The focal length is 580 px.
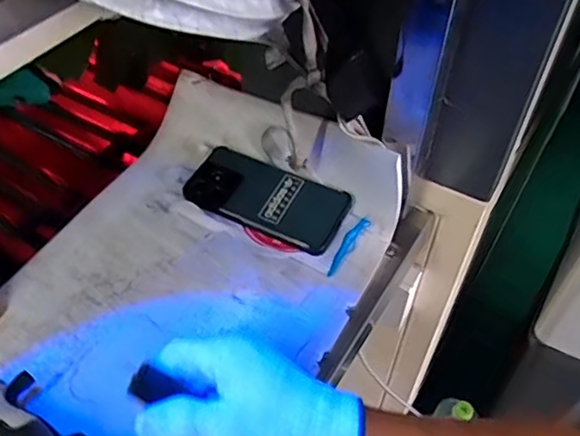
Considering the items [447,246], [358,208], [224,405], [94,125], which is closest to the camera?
[224,405]

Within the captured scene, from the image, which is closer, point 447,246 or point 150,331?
point 150,331

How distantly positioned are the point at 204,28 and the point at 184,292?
0.259 metres

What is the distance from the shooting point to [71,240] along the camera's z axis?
0.585m

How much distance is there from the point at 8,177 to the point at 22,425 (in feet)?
1.306

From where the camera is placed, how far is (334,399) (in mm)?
420

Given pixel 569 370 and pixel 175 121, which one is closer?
pixel 175 121

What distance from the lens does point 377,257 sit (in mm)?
582

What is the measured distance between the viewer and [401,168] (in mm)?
557

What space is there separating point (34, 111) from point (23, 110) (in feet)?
0.050

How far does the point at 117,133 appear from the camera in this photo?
0.756m

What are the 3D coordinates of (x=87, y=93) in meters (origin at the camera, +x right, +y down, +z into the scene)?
(-0.282, -0.173, 0.802)

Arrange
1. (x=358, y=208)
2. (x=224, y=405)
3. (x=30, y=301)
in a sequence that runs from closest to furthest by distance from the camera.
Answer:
1. (x=224, y=405)
2. (x=30, y=301)
3. (x=358, y=208)

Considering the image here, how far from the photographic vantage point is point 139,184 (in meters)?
0.634

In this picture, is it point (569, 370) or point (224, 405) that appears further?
point (569, 370)

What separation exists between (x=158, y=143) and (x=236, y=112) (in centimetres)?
10.1

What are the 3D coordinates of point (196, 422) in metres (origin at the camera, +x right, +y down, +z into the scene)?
(-0.063, 0.137, 0.389)

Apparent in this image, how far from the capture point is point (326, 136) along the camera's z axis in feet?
2.036

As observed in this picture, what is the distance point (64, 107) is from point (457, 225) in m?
0.543

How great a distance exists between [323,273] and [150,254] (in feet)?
0.568

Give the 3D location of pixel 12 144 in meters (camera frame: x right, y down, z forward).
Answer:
(-0.361, -0.096, 0.748)

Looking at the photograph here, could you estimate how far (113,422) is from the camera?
0.463 metres

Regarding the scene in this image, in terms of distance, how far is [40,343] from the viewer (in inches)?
19.90
